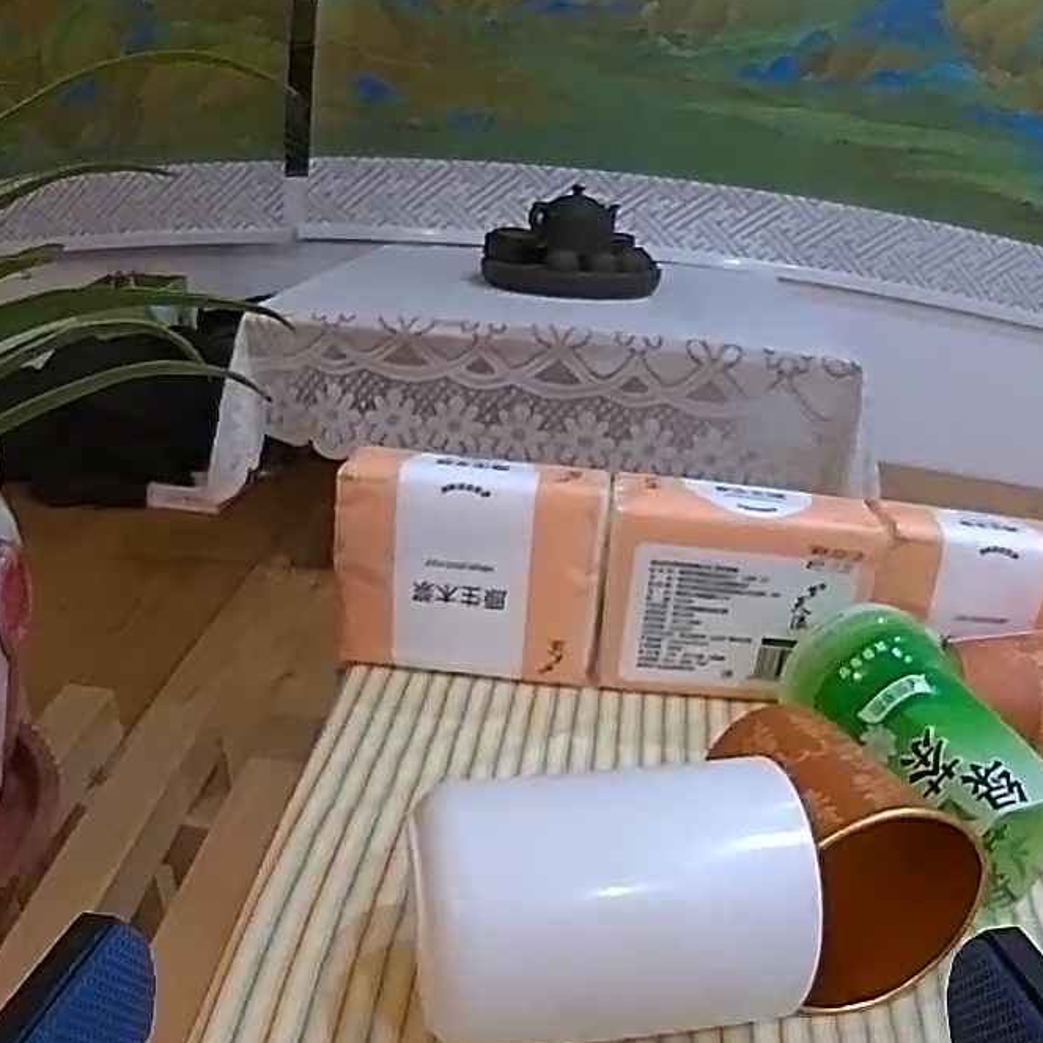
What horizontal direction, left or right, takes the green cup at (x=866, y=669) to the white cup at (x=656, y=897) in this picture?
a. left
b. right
a
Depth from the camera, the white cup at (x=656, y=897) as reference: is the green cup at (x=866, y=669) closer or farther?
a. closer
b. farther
b
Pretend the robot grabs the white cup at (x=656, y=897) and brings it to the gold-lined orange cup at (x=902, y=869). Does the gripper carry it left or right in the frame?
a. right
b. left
a
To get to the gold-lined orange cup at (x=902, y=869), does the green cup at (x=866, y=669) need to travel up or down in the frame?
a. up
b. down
b
